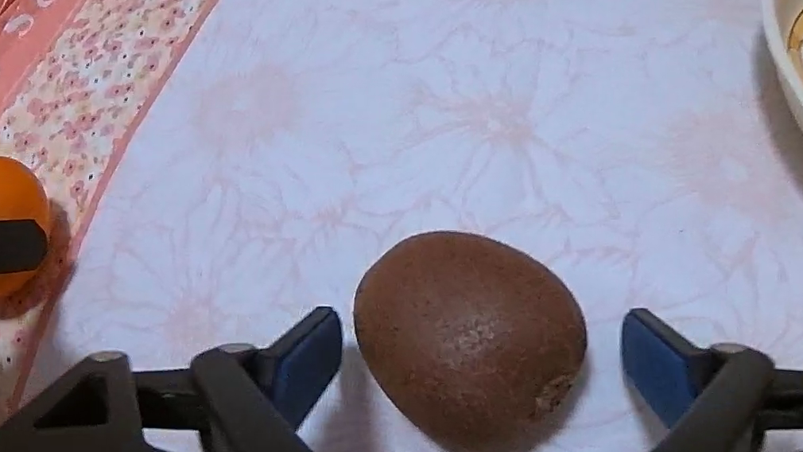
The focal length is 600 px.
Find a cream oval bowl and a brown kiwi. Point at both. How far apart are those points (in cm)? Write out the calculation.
Cream oval bowl: at (799, 86), depth ≈ 17.7 cm
Brown kiwi: at (470, 337), depth ≈ 11.8 cm
Difference in the image plane ≈ 12.7 cm
Depth difference = 17.7 - 11.8 = 5.9 cm
Distance = √(difference in the image plane² + depth difference²) = √(12.7² + 5.9²) = 14.0 cm
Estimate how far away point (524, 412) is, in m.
0.119
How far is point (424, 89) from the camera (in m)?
0.231
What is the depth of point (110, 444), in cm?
5.8
